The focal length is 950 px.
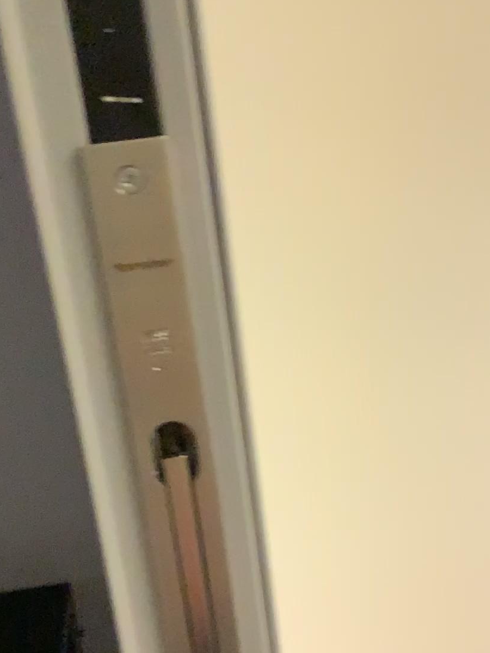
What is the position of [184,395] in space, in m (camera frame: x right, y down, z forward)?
(-0.02, 0.03, 0.37)

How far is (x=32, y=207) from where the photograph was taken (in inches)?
30.1

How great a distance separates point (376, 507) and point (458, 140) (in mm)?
508

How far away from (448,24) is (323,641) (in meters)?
0.86

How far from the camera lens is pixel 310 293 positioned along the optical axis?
1.22 m

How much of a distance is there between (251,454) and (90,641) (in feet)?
3.06

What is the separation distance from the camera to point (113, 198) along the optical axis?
0.34 metres

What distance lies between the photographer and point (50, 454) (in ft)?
4.05

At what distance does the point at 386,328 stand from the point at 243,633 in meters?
0.87

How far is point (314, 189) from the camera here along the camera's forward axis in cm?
118

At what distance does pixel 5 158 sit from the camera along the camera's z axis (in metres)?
1.13

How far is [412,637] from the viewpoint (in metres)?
1.39

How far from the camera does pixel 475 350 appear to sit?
1264 millimetres

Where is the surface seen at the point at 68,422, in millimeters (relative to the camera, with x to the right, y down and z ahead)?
(-225, 123, 1217)

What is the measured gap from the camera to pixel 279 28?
1.12m

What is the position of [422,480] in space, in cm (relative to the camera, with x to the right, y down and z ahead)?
(25, 21, 131)
